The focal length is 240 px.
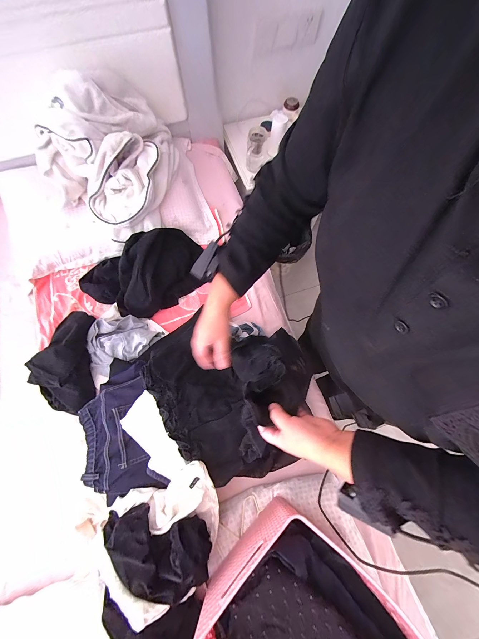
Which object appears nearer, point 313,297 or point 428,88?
point 428,88

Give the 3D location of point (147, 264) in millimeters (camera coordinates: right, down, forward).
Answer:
(-286, -170, 746)

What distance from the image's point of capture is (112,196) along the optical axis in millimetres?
788

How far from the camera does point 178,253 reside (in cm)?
80.1

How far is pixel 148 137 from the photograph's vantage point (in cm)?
80.4

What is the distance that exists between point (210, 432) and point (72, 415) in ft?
1.527

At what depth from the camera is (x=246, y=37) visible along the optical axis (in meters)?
0.858

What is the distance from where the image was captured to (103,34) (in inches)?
26.01

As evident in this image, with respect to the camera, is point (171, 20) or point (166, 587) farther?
point (171, 20)

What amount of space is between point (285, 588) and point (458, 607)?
1.252 metres

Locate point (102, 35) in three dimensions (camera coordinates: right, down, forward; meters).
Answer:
(-0.379, -0.784, 0.662)

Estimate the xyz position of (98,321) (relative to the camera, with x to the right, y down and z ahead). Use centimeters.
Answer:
(-45.5, 0.5, 77.4)

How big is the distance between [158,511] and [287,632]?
1.056 ft

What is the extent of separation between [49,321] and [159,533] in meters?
0.721

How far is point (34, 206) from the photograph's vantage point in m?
0.845

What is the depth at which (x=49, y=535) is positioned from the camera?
65.3 cm

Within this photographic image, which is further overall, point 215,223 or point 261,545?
point 215,223

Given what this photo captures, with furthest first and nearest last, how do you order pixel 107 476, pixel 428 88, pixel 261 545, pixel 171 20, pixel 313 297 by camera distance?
pixel 313 297 → pixel 171 20 → pixel 107 476 → pixel 261 545 → pixel 428 88

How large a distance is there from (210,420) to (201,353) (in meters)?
0.198

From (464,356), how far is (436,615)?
5.351 feet

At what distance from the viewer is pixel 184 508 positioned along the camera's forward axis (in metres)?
0.560

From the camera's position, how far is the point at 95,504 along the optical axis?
2.123ft

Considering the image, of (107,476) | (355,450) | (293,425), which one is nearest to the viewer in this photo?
(355,450)
